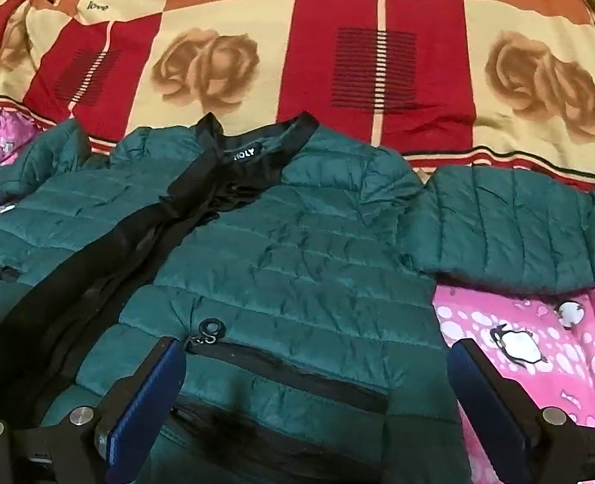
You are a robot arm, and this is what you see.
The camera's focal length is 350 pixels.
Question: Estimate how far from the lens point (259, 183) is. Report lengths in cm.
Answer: 41.7 centimetres

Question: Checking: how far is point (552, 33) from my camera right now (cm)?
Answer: 36.5 centimetres

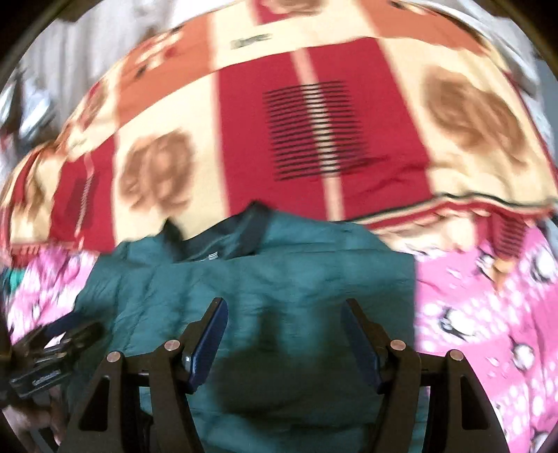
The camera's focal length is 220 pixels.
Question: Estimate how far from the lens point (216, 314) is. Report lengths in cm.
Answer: 9.8 centimetres

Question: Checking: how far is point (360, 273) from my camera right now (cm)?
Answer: 19.9 centimetres

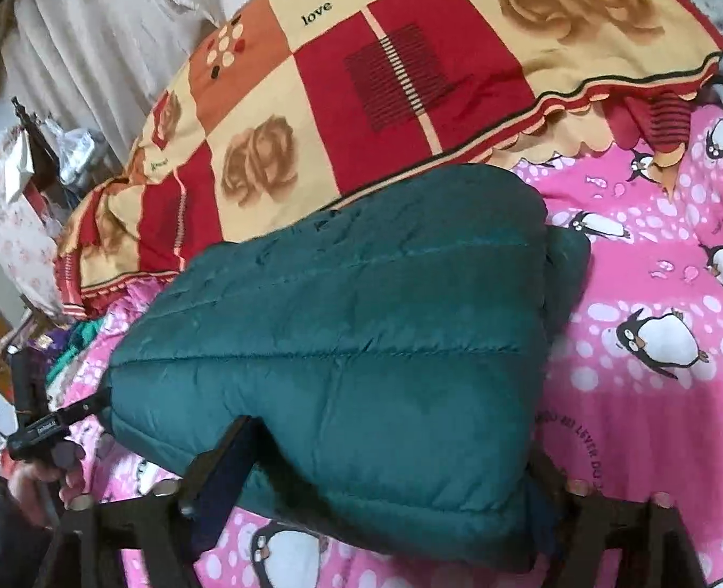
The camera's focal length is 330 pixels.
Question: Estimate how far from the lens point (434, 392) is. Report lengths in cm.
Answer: 8.5 centimetres

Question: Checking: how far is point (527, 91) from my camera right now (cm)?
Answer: 27.3 centimetres

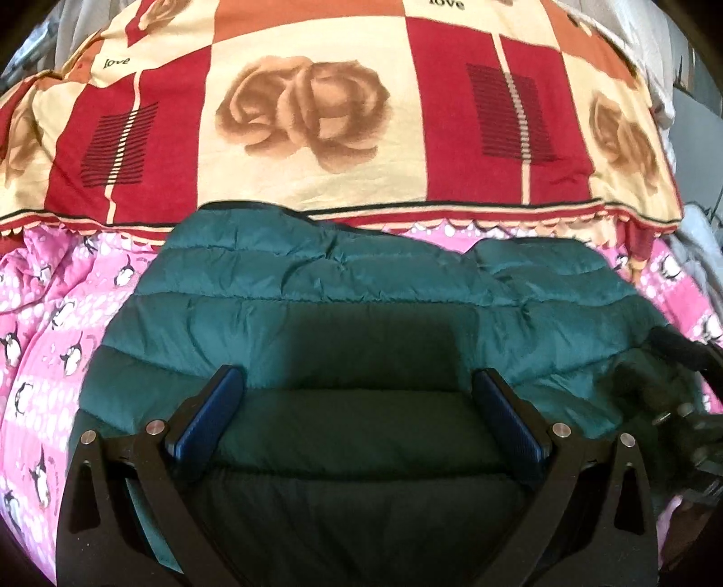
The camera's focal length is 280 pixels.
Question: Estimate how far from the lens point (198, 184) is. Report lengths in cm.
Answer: 27.4 centimetres

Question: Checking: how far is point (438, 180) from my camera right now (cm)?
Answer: 28.9 centimetres

